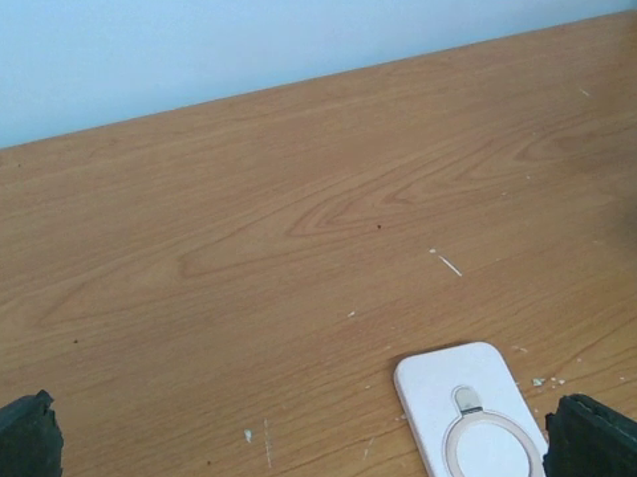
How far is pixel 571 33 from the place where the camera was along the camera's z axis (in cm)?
66.6

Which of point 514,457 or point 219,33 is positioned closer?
point 514,457

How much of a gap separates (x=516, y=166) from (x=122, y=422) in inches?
15.83

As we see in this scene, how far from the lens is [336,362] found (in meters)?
0.356

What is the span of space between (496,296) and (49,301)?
1.095ft

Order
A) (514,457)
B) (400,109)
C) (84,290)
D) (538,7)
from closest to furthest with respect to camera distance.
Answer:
(514,457)
(84,290)
(400,109)
(538,7)

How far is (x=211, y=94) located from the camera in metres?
0.541

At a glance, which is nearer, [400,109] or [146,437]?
[146,437]

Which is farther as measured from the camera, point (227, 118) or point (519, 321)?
point (227, 118)

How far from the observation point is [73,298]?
373 millimetres

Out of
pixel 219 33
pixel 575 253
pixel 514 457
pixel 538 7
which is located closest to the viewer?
pixel 514 457

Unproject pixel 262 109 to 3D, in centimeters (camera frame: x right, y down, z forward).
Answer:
(-5.8, -13.3, 53.1)

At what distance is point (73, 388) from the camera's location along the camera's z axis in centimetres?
33.1

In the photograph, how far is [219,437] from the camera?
0.318 metres

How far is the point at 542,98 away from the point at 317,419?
43.5 centimetres

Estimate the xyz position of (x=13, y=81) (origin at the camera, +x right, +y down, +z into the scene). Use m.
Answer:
(-0.267, -0.138, 0.441)

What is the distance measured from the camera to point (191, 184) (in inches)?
17.93

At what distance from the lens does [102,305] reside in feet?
1.220

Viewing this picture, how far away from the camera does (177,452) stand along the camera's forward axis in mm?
311

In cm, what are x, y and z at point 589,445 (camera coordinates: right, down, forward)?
(4.3, 3.3, 8.3)

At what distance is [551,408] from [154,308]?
28.0cm

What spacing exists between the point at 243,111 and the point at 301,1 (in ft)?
0.397

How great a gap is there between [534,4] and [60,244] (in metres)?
0.608
